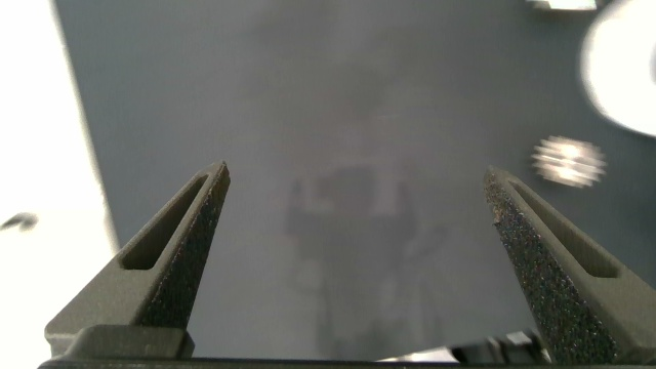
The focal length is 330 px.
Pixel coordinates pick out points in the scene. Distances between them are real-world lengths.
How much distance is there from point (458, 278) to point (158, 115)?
0.36 meters

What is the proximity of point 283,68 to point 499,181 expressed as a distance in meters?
0.27

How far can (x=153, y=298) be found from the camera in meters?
0.07

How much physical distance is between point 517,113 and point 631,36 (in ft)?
0.40

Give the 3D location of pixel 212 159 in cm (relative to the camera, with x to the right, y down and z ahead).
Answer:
(-12.1, -2.6, 35.1)

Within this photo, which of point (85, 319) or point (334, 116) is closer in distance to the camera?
point (85, 319)

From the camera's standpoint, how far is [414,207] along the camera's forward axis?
1.120ft

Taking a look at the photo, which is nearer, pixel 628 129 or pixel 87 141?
pixel 628 129

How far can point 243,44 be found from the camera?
0.34m

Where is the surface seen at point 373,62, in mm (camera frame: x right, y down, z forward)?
(46, -122, 332)

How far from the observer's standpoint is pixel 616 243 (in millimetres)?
328

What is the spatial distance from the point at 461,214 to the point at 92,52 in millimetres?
421

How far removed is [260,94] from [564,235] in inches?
11.94

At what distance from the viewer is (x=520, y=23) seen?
1.050 feet

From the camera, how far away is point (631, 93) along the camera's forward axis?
0.31 meters

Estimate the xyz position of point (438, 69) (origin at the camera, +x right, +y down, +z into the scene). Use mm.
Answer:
(109, -114, 329)

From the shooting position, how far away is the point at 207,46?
0.34m

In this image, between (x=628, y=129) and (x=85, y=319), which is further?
(x=628, y=129)

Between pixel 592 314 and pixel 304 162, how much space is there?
29.1cm

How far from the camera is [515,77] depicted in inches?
12.76

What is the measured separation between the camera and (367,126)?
13.30 inches
